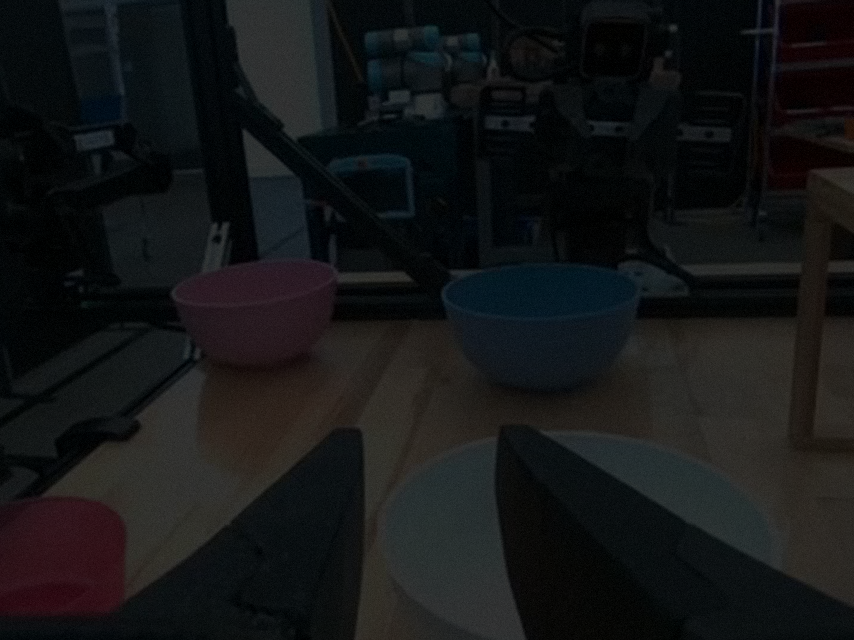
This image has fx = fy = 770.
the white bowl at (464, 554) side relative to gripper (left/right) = right
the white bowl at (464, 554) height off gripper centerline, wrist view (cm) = 16 down
